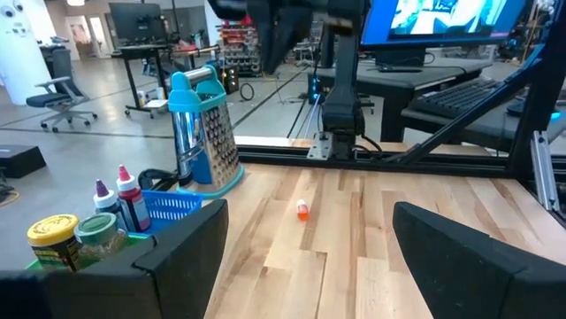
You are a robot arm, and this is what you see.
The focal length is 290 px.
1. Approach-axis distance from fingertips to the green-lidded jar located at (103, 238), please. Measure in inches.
7.1in from the fingertips.
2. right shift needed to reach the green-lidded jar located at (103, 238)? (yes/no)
No.
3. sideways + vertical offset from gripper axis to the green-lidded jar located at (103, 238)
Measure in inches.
The gripper should go 8.7in to the left and 5.5in down.
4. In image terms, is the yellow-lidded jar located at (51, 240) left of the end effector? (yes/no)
Yes.
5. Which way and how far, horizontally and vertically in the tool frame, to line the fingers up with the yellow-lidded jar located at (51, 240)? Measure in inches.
You'd move 10.9in to the left and 5.5in down.
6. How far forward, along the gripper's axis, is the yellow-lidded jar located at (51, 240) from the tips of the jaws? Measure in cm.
17.6cm or so.
